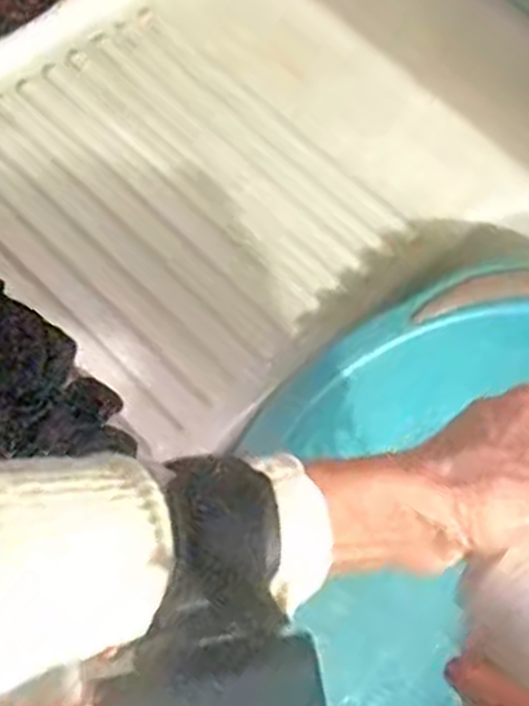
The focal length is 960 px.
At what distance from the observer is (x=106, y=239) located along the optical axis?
0.592 m

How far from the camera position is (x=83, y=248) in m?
0.586

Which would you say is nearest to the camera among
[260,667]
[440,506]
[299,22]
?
[260,667]

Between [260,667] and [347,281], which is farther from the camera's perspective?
[347,281]

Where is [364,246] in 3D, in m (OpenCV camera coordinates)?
(0.063, -0.068, 0.610)

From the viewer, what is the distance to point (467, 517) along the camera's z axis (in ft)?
1.122

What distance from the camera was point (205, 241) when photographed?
60.3 centimetres

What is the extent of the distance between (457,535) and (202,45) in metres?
0.430

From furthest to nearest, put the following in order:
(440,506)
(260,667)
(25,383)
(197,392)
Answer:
(197,392) → (25,383) → (440,506) → (260,667)

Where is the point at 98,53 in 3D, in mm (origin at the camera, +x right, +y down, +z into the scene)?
(-114, -206, 653)

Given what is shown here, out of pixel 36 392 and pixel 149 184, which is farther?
pixel 149 184

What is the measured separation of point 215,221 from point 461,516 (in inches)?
12.54

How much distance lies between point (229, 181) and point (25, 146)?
131 millimetres

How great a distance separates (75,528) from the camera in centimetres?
28.2

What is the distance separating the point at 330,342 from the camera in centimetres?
57.4

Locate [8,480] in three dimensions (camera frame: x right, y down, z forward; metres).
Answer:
(-0.075, 0.037, 0.282)

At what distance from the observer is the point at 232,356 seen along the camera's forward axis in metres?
0.573

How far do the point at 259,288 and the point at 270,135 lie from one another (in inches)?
4.56

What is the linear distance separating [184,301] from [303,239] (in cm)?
8.7

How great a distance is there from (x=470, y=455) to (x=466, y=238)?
30.8cm

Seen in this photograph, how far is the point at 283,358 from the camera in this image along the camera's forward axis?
571 millimetres

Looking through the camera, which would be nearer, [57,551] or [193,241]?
[57,551]

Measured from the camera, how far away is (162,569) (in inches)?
11.63
